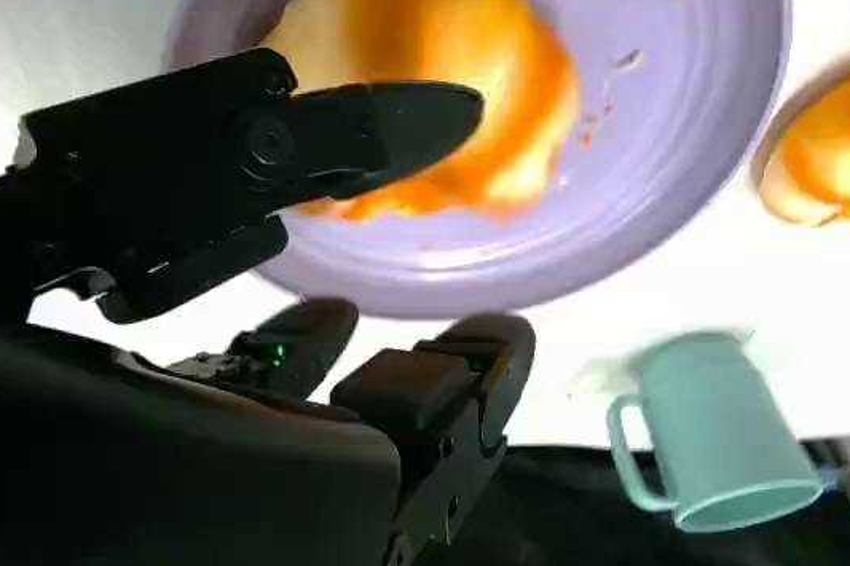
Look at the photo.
Ignore everything else; how wide is the teal mug, in m? Round it.
Answer:
Approx. 0.10 m
Depth to the teal mug, please. Answer in m. Round it.
Answer:
Approx. 0.32 m
